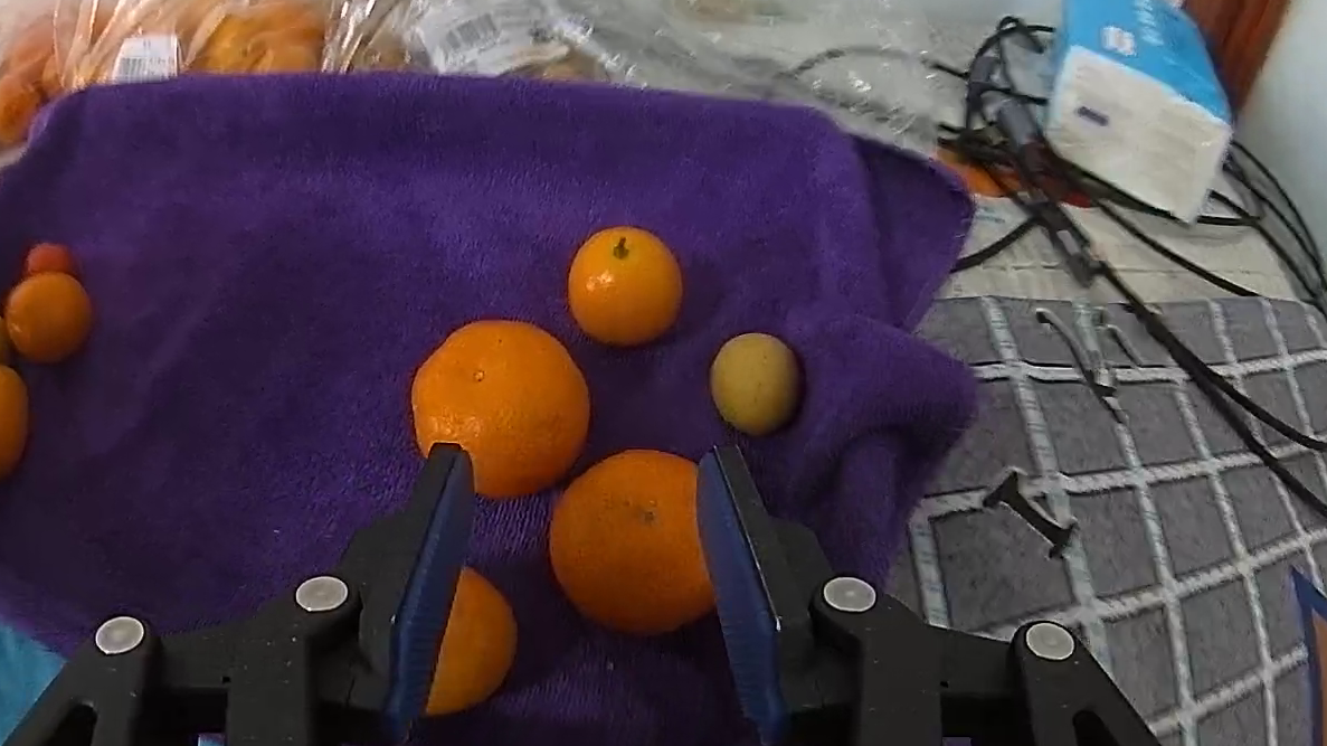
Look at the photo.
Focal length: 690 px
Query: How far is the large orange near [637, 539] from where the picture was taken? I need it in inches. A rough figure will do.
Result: Looks like 5 in.
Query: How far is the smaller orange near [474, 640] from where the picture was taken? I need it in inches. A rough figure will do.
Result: Looks like 5 in.
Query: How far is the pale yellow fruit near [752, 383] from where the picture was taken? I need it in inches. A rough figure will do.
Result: Looks like 7 in.
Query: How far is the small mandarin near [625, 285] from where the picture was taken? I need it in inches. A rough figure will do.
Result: Looks like 7 in.
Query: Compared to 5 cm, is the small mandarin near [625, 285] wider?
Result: No
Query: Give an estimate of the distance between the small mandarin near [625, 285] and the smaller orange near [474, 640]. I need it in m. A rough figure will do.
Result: They're about 0.09 m apart.
